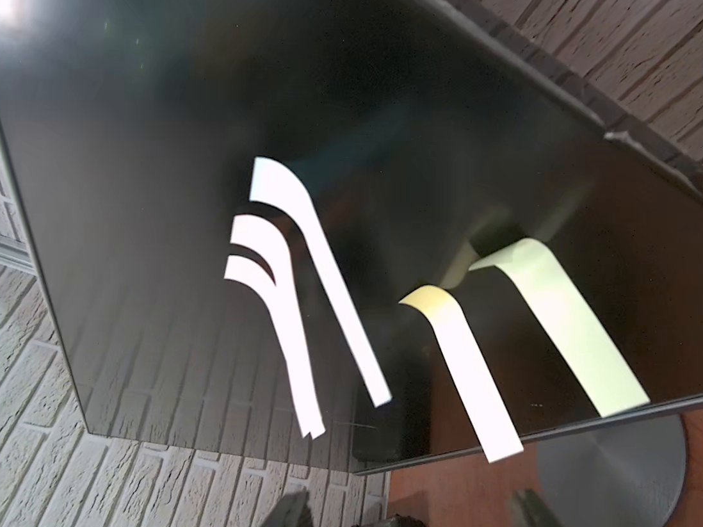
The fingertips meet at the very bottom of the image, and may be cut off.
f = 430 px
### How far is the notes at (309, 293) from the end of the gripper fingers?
11.1 centimeters.

